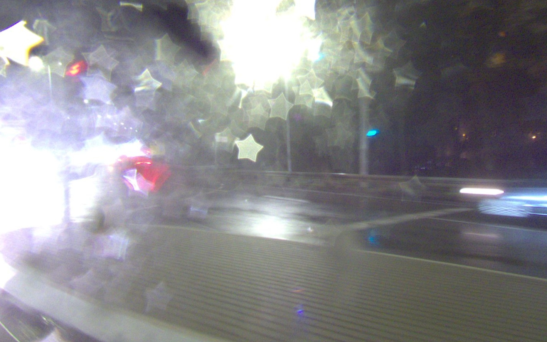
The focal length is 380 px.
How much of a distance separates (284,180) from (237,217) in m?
14.8

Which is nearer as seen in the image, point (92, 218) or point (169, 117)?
point (92, 218)

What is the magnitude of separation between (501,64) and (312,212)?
388 inches

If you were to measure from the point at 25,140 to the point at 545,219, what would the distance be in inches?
1095

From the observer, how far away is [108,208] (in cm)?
1224

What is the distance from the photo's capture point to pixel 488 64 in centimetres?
1457

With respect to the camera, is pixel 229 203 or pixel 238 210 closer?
pixel 238 210

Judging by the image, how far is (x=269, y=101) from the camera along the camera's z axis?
30.9 meters

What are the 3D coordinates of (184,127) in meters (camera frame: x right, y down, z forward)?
(-12.41, -5.89, 53.52)

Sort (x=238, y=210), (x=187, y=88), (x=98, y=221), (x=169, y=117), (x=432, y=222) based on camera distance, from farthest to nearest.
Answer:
(x=169, y=117), (x=187, y=88), (x=238, y=210), (x=98, y=221), (x=432, y=222)

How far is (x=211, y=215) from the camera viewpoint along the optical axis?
1021 centimetres

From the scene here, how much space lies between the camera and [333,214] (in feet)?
32.6

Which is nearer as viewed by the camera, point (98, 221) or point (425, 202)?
point (98, 221)

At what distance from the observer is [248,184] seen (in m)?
23.0

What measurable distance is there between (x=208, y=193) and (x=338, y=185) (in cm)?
607

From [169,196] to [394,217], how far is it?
9.88 meters

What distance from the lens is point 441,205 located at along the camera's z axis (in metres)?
11.5

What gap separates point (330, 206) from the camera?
11.8m

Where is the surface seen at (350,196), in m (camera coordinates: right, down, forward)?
(3.31, 1.07, 16.60)

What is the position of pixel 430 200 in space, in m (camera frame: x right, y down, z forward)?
(5.39, 0.98, 13.17)

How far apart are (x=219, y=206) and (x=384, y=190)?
680 centimetres

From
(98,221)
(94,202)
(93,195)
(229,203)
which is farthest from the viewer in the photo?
(93,195)

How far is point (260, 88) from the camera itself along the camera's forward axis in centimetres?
4330
